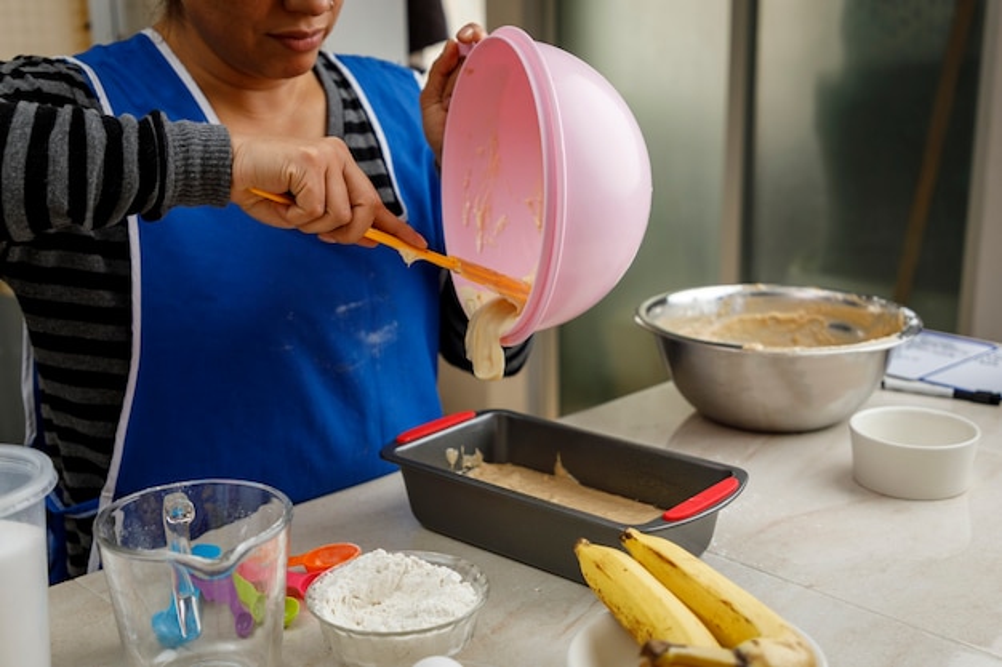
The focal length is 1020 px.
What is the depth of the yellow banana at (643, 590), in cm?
81.1
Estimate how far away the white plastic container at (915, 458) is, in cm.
121.8
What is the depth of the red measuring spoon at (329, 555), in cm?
102.8
